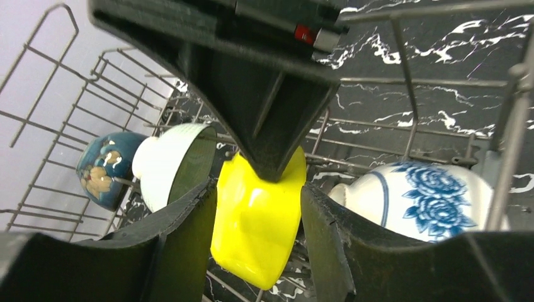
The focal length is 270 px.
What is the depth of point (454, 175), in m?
0.134
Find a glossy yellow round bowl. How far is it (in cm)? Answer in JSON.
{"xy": [258, 204], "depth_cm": 16.7}
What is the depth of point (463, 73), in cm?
27.7
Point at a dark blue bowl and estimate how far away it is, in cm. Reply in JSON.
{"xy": [104, 163], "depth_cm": 35.5}
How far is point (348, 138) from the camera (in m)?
0.320
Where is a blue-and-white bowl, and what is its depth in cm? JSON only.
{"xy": [425, 199], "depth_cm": 12.2}
